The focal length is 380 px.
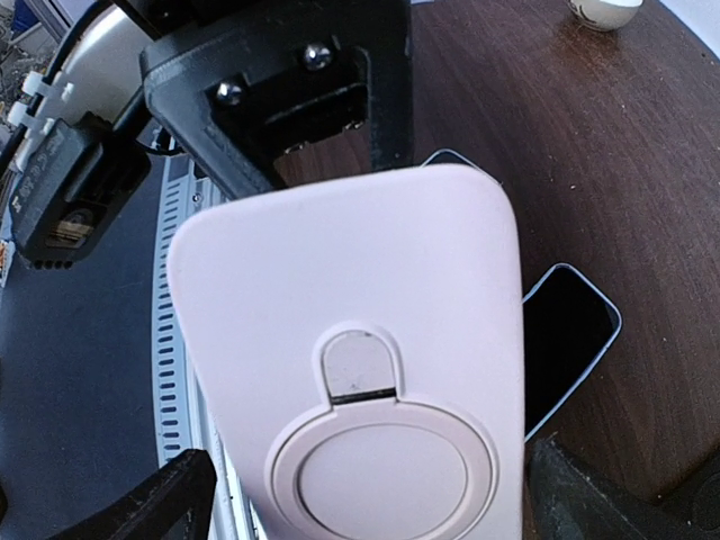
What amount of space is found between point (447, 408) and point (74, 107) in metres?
0.134

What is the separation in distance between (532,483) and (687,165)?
1.330 feet

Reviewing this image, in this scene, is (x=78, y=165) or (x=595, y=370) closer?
(x=78, y=165)

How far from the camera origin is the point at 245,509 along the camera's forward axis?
25.1 centimetres

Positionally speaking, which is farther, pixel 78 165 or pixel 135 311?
pixel 135 311

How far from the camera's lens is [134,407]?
29.6cm

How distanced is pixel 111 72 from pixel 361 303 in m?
0.099

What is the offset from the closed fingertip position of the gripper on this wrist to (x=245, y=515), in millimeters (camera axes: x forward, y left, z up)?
(156, 96, -142)

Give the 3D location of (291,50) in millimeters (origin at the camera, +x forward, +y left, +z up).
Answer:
(73, 16, 47)

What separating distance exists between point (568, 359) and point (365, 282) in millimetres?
236

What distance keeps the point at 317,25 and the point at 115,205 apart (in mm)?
93

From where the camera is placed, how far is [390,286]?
0.076m

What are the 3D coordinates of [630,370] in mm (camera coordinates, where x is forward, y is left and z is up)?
(244, -210, -82)

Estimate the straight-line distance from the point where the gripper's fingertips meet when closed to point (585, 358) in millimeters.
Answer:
222

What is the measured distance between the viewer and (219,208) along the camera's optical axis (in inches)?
2.83

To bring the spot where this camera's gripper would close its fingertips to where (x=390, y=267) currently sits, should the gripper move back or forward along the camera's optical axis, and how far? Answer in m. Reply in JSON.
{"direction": "back", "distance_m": 0.017}

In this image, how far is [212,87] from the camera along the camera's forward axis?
0.242 feet

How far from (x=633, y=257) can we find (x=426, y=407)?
0.300m

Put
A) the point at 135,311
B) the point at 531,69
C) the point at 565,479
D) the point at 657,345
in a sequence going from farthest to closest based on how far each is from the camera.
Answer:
the point at 531,69 → the point at 135,311 → the point at 657,345 → the point at 565,479

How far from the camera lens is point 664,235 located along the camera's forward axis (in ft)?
0.914

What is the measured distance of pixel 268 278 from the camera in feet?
0.243

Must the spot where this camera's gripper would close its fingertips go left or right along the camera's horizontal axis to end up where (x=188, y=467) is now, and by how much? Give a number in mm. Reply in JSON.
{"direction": "left", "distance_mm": 46}

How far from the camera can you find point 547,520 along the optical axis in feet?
0.255

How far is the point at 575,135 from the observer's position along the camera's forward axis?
0.334 m

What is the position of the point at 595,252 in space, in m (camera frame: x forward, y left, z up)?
(0.286, -0.197, 0.013)

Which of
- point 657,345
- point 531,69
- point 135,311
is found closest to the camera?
point 657,345

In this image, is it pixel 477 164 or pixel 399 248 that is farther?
pixel 477 164
